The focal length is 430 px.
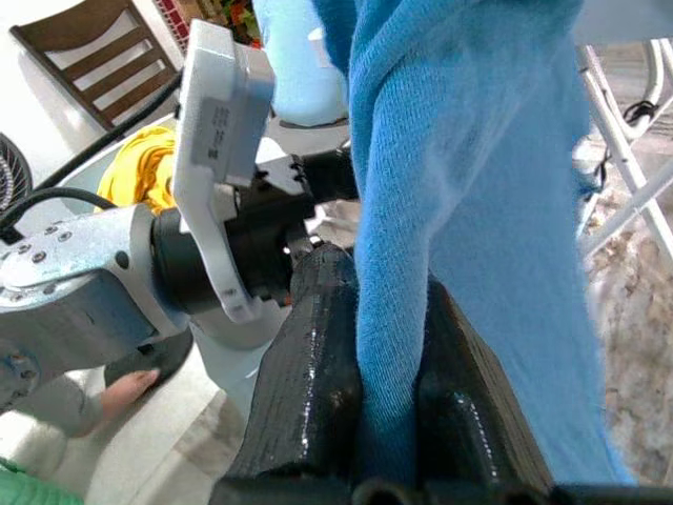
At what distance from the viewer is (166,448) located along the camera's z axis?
1.055 m

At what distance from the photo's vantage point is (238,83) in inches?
5.17

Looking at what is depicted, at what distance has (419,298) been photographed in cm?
6.4

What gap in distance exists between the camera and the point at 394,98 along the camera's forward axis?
0.070 meters

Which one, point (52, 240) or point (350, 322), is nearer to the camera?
point (350, 322)

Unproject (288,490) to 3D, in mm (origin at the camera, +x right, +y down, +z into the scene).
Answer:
(-6, 30, 52)

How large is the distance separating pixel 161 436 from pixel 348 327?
1.201 meters

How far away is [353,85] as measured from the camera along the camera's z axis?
0.242 feet

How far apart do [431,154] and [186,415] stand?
3.912ft

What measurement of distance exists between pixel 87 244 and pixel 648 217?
0.821 m

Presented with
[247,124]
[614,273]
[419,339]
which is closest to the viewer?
[419,339]

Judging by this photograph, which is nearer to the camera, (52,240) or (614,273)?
(52,240)

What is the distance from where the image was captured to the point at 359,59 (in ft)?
0.240

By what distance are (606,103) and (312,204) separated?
664 millimetres

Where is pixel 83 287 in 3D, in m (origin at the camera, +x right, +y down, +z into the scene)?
(-0.101, 0.016, 0.171)

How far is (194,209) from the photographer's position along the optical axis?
0.506 feet

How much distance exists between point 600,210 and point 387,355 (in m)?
1.183

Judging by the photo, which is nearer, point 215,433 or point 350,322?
point 350,322

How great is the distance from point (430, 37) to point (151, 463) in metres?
1.212

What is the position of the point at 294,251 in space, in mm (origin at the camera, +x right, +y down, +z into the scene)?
(-17, 2, 183)

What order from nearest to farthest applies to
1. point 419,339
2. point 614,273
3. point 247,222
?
point 419,339 → point 247,222 → point 614,273

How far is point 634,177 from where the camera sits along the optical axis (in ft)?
2.229

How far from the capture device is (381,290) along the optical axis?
0.063m
